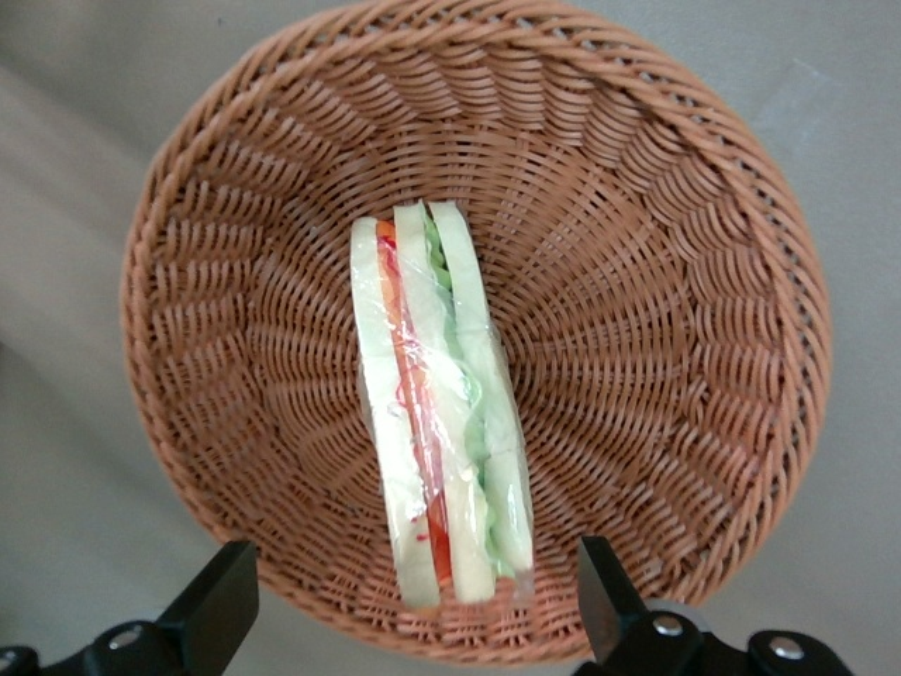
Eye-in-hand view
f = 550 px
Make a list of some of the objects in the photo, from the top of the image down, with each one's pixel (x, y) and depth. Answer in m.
brown wicker basket: [655, 285]; 0.244 m
wrapped sandwich: [445, 427]; 0.186 m

